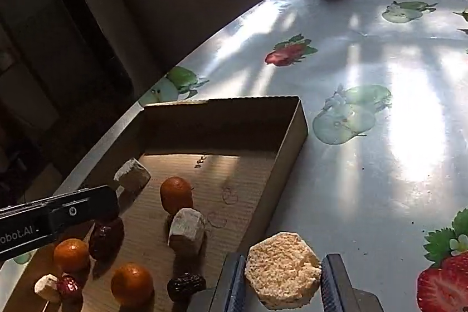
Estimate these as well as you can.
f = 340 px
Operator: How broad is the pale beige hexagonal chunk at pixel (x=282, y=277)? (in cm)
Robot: Probably around 2.6 centimeters.
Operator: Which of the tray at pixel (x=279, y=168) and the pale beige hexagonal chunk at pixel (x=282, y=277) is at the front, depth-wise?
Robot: I'd say the pale beige hexagonal chunk.
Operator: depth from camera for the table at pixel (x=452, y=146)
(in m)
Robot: It's about 0.251 meters away.
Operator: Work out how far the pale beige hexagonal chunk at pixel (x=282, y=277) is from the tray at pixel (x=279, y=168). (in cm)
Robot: Just about 15.0 centimeters.
